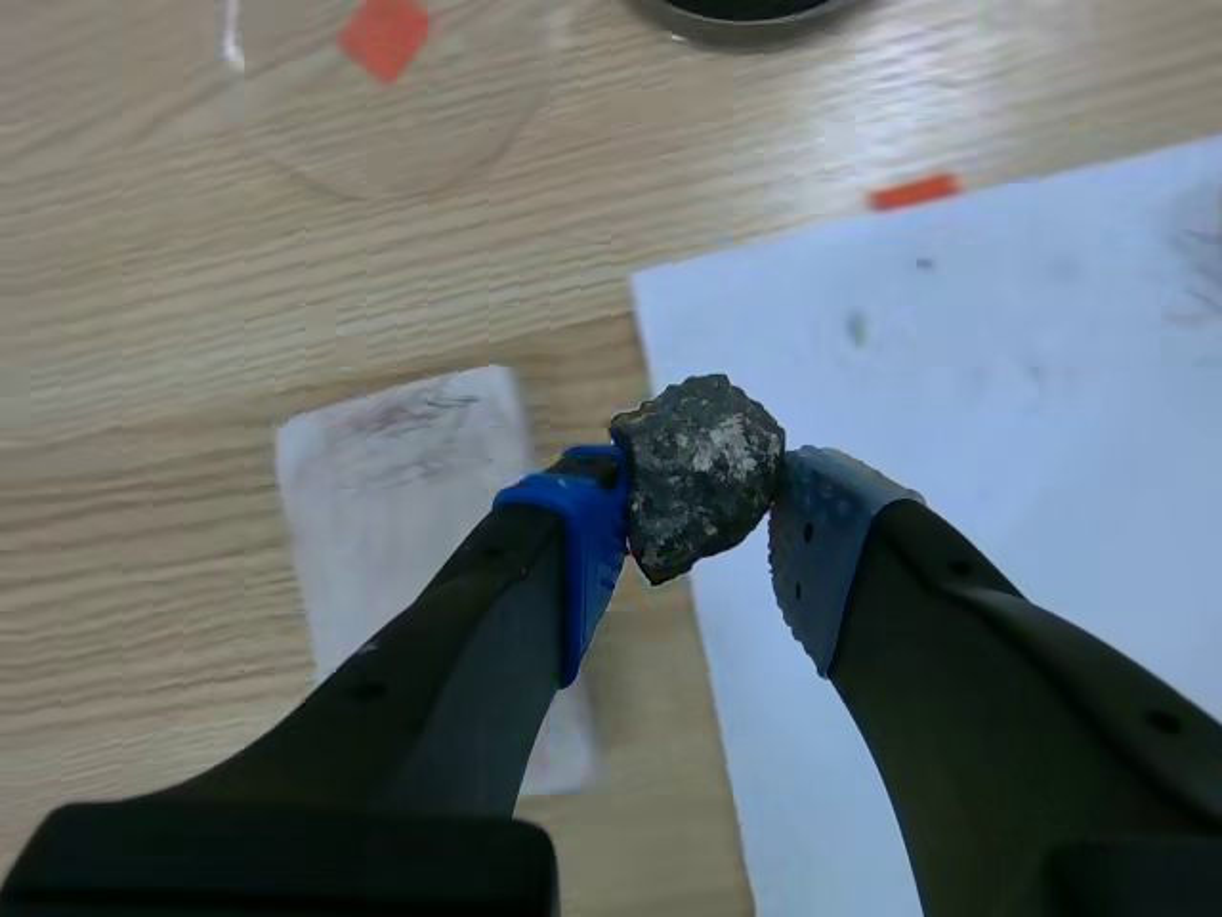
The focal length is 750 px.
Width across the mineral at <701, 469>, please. The mineral at <701, 469>: about 2.8 cm.
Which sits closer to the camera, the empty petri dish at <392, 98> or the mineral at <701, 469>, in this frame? The mineral.
